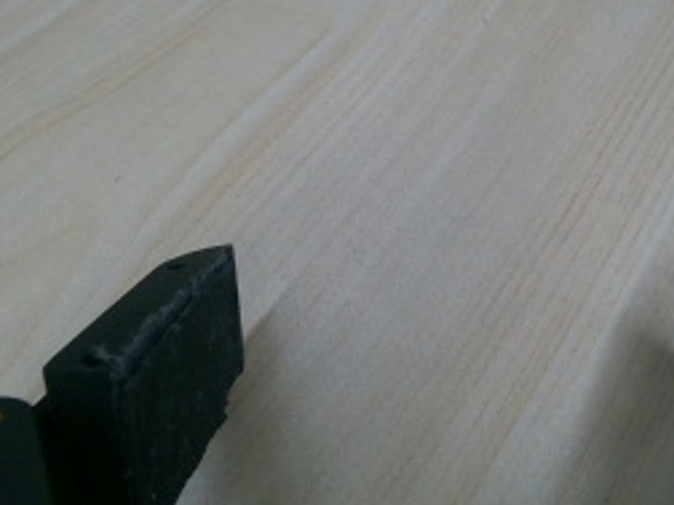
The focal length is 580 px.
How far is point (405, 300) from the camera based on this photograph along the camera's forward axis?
0.11 meters

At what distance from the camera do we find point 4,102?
14.1 cm

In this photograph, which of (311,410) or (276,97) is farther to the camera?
(276,97)

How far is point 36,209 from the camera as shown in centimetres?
12.6

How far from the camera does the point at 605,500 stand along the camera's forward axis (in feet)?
0.29

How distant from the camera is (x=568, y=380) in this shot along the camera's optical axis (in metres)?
0.10

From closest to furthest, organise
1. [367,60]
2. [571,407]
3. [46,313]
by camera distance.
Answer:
[571,407] < [46,313] < [367,60]

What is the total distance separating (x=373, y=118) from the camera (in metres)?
0.13

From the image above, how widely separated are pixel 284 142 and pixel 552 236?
6.0 centimetres

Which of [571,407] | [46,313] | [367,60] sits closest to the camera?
[571,407]

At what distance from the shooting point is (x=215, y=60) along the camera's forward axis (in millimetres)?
142

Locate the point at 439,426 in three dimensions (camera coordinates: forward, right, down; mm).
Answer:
(96, 17, 29)

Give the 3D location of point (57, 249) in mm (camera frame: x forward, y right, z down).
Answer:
(121, -54, -1)

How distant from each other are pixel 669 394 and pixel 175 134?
111 millimetres

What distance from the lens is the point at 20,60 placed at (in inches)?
5.81

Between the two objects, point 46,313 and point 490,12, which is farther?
point 490,12

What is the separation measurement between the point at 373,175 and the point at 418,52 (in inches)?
1.46

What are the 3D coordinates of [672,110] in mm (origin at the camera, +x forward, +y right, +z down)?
(119, 74, -32)

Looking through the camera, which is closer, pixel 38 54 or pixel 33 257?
pixel 33 257

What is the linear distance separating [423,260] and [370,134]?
1.29 inches

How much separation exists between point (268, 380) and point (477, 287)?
0.135 ft

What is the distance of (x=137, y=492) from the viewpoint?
66mm
